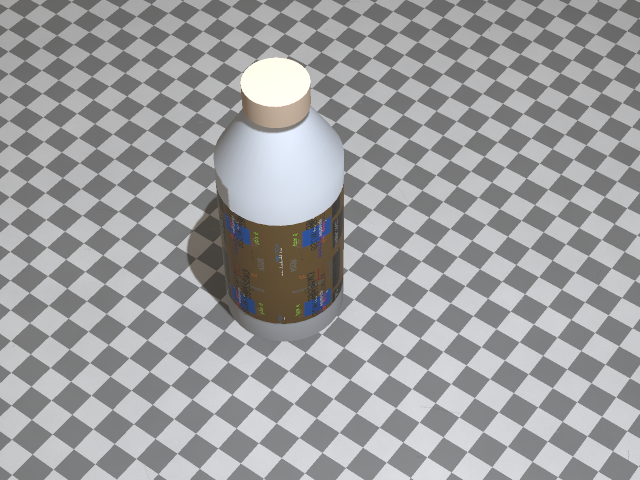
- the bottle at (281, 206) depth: 632 millimetres
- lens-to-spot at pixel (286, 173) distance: 625 millimetres
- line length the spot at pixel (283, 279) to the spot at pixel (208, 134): 158 millimetres
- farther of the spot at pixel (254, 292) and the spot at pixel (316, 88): the spot at pixel (316, 88)
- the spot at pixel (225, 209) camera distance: 653 millimetres
